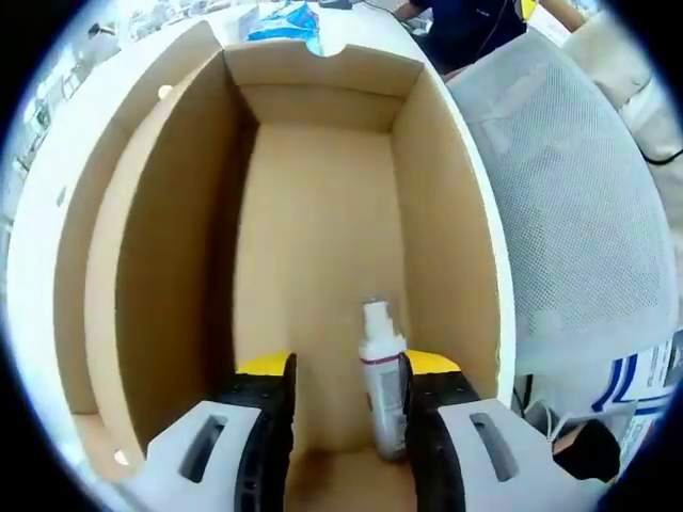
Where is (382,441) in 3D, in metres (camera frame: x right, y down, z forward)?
(0.021, 0.122, 0.108)

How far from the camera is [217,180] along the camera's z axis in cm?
13.5

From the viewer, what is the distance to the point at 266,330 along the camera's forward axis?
0.448 ft

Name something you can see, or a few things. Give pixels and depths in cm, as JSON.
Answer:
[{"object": "small white spray bottle", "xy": [383, 373], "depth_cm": 11.9}, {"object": "open cardboard shoe box", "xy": [320, 213], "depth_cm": 16.5}]

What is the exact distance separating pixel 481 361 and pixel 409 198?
12.3 centimetres

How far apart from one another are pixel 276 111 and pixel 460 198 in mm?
167

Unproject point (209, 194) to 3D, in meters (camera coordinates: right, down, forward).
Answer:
(-0.095, -0.040, 0.128)

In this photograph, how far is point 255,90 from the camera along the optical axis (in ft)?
0.44

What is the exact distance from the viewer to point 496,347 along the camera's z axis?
2.95 inches

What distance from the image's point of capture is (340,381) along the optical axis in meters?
0.14

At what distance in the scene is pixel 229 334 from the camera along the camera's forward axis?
0.426 ft

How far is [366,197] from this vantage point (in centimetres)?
17.9

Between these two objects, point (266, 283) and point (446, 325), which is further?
point (266, 283)

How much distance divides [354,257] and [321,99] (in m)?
0.14

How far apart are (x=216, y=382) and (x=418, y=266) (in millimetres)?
164

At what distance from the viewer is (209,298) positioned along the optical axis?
0.422ft

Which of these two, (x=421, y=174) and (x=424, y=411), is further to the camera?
(x=421, y=174)
